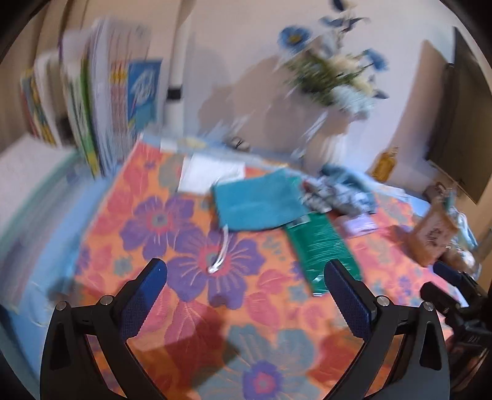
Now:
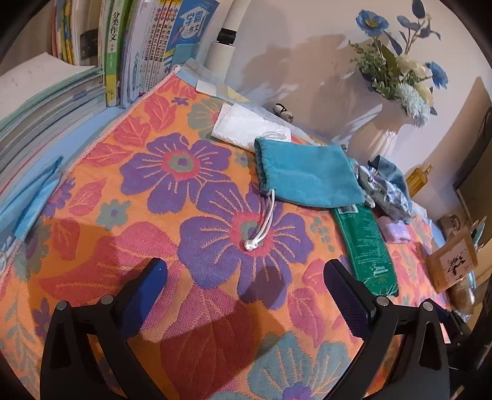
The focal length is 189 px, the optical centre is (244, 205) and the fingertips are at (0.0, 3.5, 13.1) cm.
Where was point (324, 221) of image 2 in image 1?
[276, 237]
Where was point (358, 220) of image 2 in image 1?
[308, 228]
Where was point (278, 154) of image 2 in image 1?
[228, 194]
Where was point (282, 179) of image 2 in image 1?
[233, 214]
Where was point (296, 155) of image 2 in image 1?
[244, 190]
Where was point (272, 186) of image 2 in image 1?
[225, 222]
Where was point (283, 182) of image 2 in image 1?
[234, 217]
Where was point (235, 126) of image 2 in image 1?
[195, 176]
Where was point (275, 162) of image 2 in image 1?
[226, 202]
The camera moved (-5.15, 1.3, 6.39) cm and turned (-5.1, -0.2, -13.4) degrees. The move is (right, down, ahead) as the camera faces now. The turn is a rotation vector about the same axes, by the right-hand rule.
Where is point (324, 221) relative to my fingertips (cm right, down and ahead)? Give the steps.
In image 1: (276, 237)
Lens distortion: too large to triangulate
Depth by eye ≈ 19.2 cm
Right of the camera ≈ 8.7 cm
Down from the camera ≈ 1.8 cm
From the fingertips = (right, down, depth) - fingertips = (8.7, 1.8, 19.2) - (0.0, 3.5, 13.1) = (8.7, -1.7, 6.1) cm
Between the fingers? no
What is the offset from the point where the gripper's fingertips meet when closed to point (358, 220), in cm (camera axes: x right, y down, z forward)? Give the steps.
In image 1: (308, 228)
Lens distortion: too large to triangulate
Depth by eye ≈ 19.9 cm
Right of the camera ≈ 13.8 cm
Down from the camera ≈ 1.9 cm
From the fingertips = (right, down, depth) - fingertips = (13.8, 1.9, 19.9) - (0.0, 3.5, 13.1) = (13.8, -1.6, 6.8) cm
Between the fingers? no
